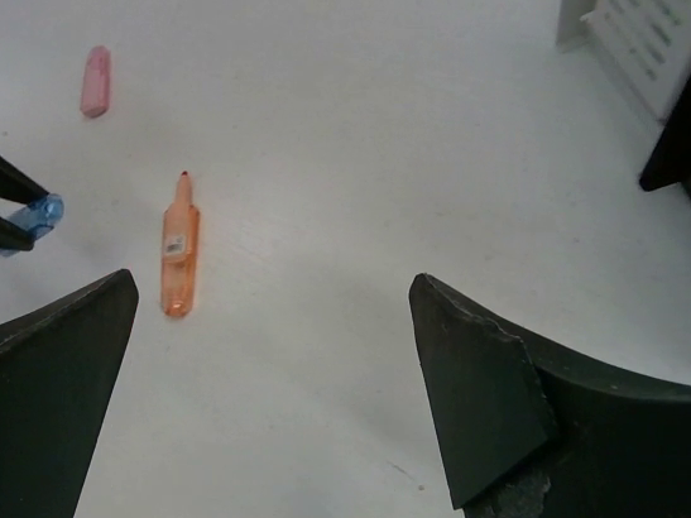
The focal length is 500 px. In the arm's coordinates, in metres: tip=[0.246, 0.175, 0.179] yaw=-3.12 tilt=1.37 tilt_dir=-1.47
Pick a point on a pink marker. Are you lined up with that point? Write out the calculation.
Pink marker: pixel (96, 81)
Going straight down, the gripper lands at: (389, 377)
Offset right in the picture ≈ -0.257 m
Offset up in the picture ≈ 0.291 m
Picture right, in the arm's axes = (cos(yaw), sin(yaw)) = (cos(-3.12), sin(-3.12)) = (-1.000, -0.022)
Picture up, in the arm's axes = (-sin(yaw), cos(yaw)) = (0.022, -1.000)
Move = offset right × picture right + offset up × picture up = -0.257 × (-1.000, -0.022) + 0.291 × (0.022, -1.000) = (0.263, -0.285) m
Target = tip + move = (0.246, 0.175) + (0.263, -0.285) = (0.509, -0.110) m
Distance to move = √(0.263² + (-0.285)²) = 0.388 m
Lined up (within 0.02 m)? 0.388 ≥ 0.02, so no
